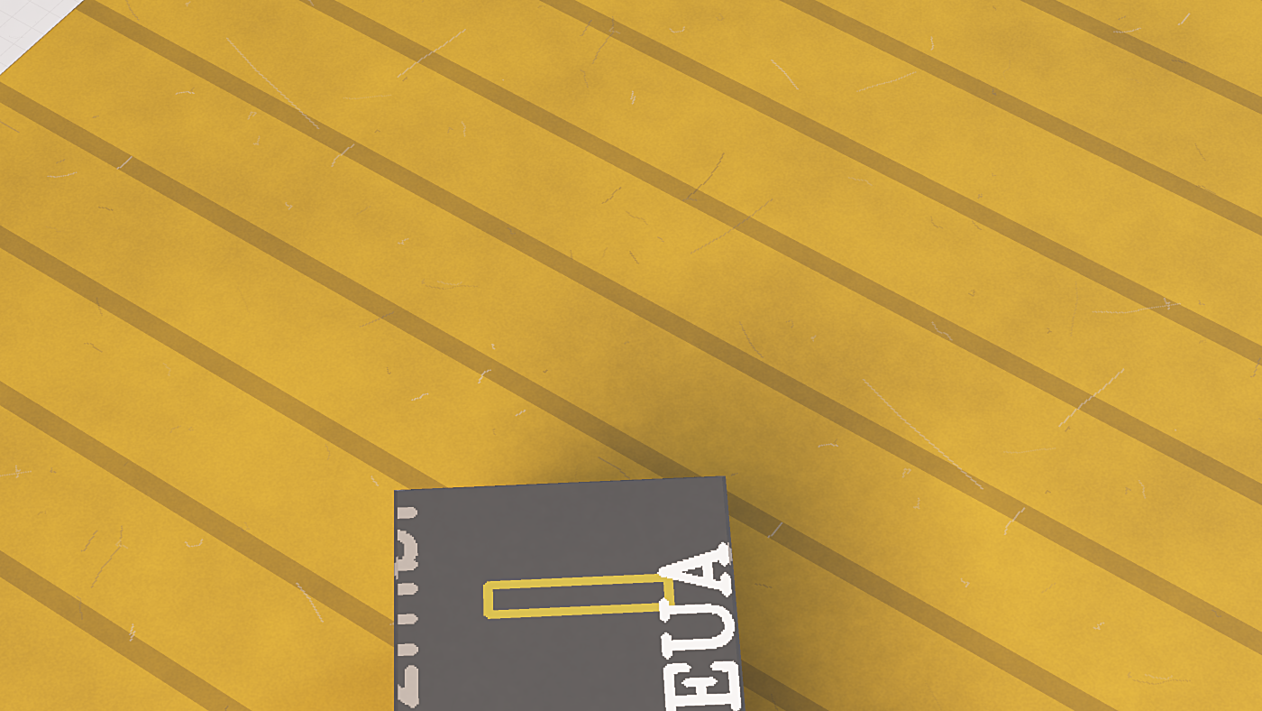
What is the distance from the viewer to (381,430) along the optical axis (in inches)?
30.78

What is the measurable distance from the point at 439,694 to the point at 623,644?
0.036m

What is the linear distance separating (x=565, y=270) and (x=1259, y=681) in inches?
8.68

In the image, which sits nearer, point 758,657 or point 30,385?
point 758,657

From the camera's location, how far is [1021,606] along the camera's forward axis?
74.7 cm

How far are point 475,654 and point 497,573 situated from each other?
1.8 centimetres

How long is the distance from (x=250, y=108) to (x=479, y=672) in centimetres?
34.4

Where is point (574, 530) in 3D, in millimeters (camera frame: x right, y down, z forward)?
(-11, 34, 564)

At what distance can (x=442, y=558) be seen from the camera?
0.561 metres

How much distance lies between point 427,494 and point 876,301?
0.265 meters

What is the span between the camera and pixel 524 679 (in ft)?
1.785

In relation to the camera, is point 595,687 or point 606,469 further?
point 606,469

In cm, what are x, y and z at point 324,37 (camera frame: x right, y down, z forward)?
(-9.1, -9.4, 87.0)

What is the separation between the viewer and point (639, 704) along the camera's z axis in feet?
1.775

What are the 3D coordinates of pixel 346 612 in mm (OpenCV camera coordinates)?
(-73, 65, 747)

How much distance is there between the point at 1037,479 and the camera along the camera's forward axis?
77.1 centimetres

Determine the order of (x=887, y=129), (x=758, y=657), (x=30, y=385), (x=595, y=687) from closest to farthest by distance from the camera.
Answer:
(x=595, y=687) < (x=758, y=657) < (x=30, y=385) < (x=887, y=129)

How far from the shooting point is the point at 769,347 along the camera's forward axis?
79.8 centimetres

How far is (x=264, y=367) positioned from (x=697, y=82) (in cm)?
15.8

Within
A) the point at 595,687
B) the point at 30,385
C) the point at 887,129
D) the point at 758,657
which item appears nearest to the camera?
the point at 595,687

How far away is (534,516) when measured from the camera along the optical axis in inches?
22.30

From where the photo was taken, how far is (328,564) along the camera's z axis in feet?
2.481

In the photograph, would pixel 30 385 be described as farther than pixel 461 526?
Yes
